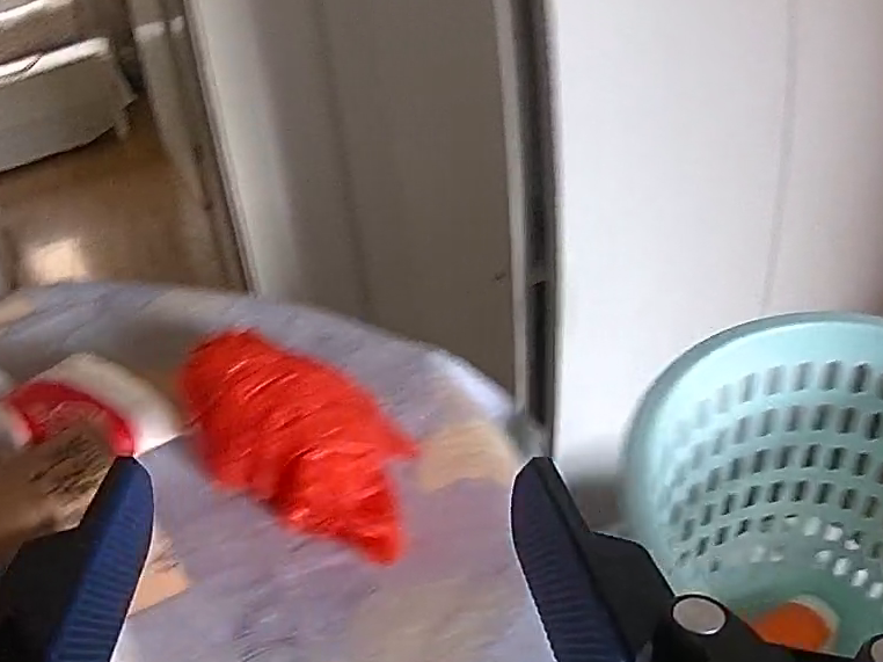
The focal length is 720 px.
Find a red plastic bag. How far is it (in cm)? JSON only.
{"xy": [291, 435], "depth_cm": 25.8}
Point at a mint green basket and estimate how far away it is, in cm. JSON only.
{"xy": [863, 466], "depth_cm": 36.3}
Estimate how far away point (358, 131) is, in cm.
105.5
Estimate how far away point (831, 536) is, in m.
0.386
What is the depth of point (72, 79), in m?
3.423
